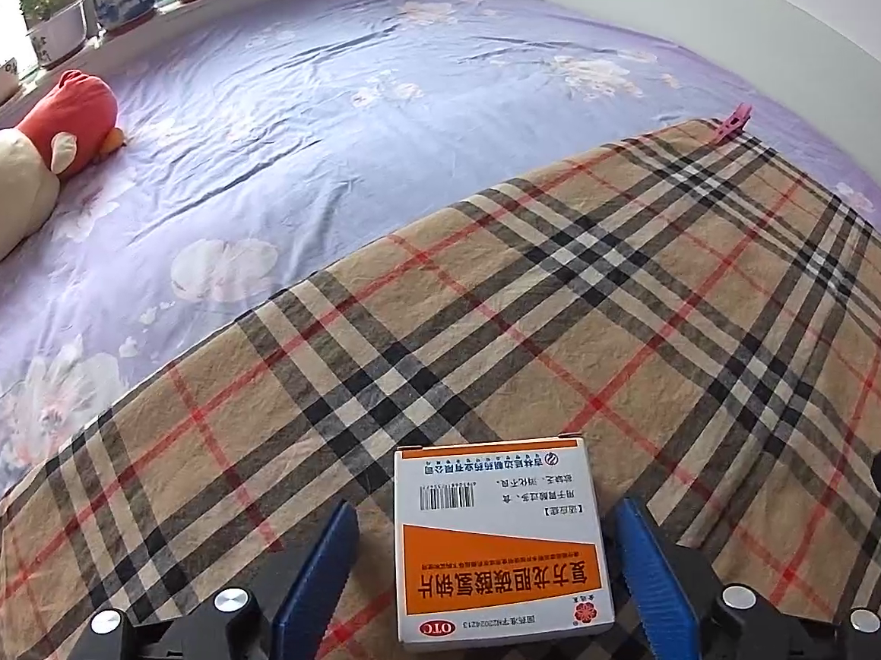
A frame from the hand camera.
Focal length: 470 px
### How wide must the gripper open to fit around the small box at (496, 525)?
Approx. 50 mm

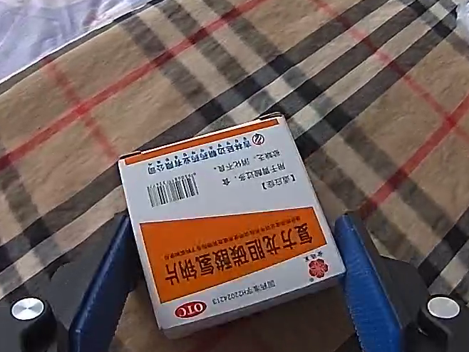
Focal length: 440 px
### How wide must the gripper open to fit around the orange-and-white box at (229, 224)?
Approx. 49 mm

